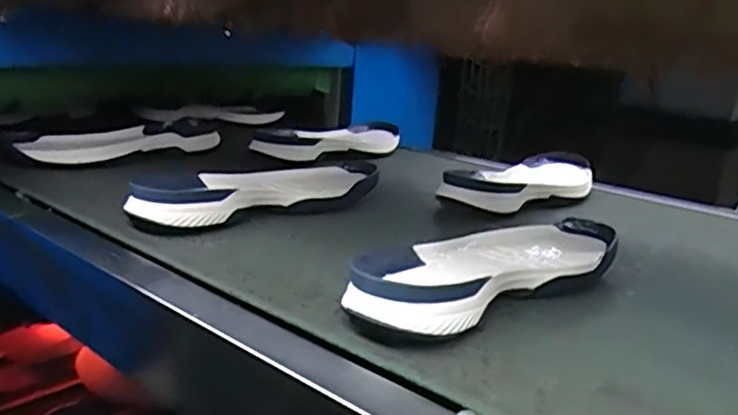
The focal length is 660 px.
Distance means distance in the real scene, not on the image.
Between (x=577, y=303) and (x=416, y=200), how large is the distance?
0.32 metres

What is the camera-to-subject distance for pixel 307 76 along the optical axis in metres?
1.40

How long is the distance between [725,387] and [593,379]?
0.09 metres

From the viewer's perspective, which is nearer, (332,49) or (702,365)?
(702,365)

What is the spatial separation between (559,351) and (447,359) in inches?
3.64

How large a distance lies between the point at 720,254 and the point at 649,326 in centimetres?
27.7

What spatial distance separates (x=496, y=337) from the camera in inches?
20.44

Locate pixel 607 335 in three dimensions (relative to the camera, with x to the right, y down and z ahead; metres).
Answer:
(0.196, 0.105, 0.537)

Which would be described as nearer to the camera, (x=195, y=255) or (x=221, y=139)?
(x=195, y=255)

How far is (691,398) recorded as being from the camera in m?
0.44

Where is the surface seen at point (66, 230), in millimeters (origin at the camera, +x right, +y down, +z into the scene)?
(-338, 25, 744)

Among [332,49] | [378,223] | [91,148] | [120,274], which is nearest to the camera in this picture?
[120,274]

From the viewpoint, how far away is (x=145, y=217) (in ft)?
2.33

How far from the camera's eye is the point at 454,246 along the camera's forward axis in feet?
2.11

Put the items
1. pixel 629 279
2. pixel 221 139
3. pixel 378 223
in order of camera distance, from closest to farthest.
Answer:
pixel 629 279 < pixel 378 223 < pixel 221 139

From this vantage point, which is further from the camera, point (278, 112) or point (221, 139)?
point (278, 112)

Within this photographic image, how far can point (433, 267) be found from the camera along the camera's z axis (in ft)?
1.95

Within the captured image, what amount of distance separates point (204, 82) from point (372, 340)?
886 millimetres

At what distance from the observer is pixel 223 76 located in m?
1.25

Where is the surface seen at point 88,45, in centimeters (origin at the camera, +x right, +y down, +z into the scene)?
(-36.4, -20.9, 86.5)

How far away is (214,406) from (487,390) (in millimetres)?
419

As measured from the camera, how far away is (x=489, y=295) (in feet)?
1.74

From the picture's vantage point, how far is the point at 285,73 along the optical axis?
52.86 inches
